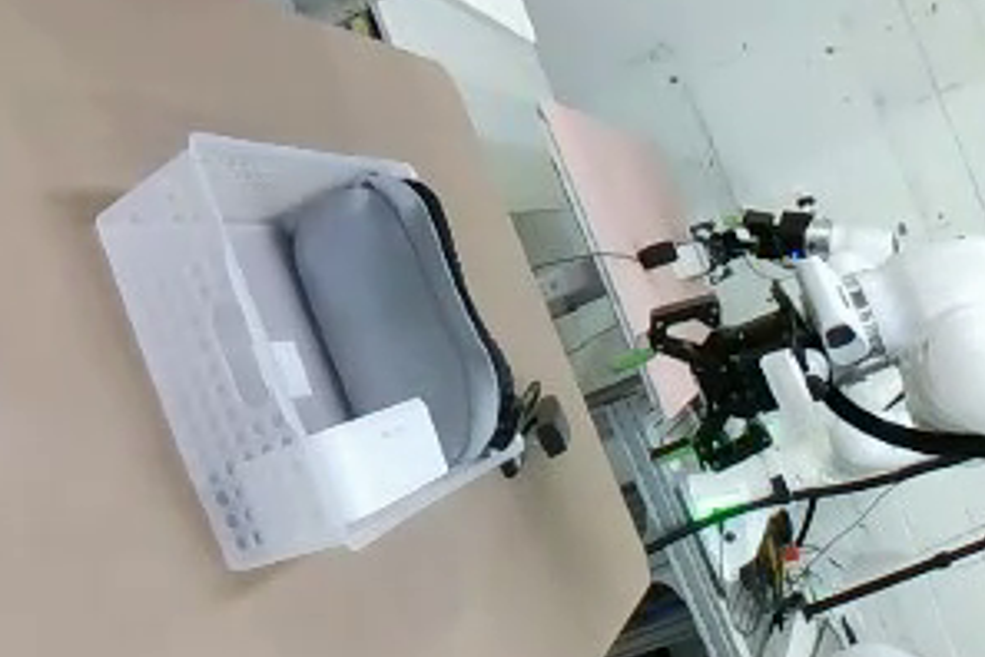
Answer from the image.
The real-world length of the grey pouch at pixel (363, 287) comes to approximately 0.188m.
